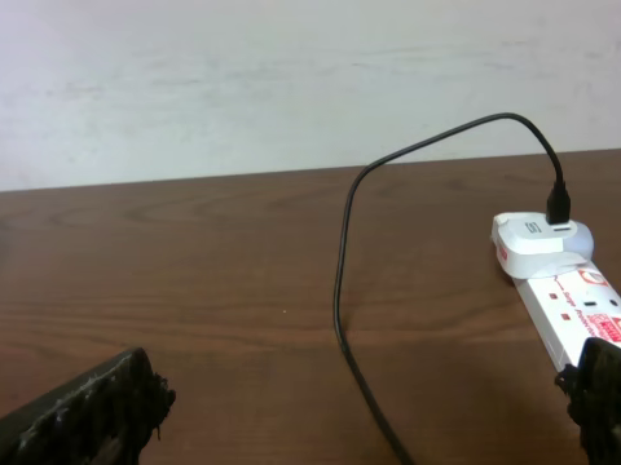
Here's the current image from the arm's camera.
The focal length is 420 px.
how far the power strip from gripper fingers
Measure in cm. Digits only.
26.2
